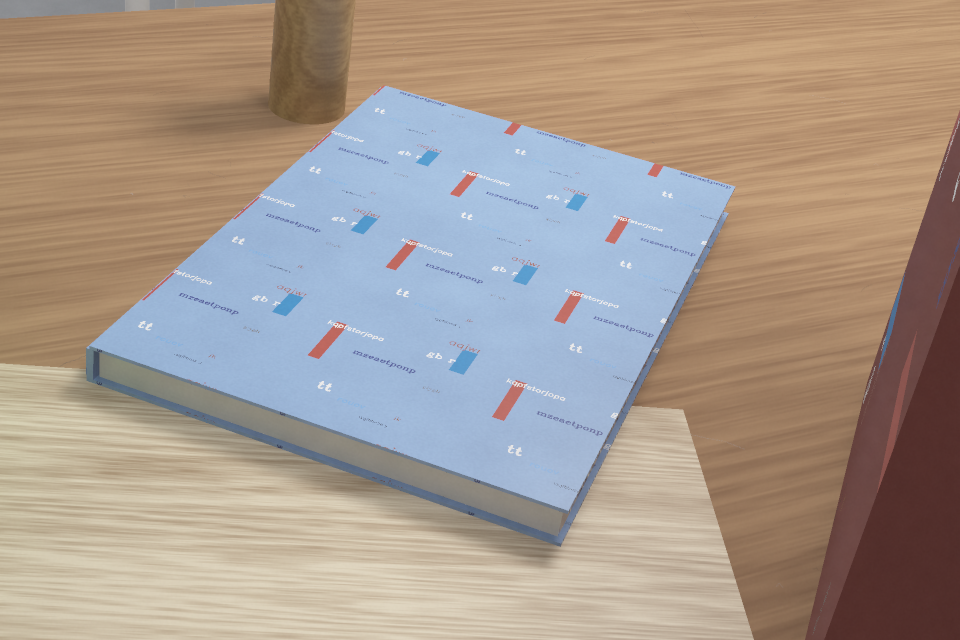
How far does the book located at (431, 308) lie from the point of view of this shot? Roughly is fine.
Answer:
About 16 in
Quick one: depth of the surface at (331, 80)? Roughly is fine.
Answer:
About 20 in
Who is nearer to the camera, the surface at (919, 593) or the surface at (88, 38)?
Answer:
The surface at (919, 593)
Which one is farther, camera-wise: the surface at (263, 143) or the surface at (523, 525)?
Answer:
The surface at (263, 143)
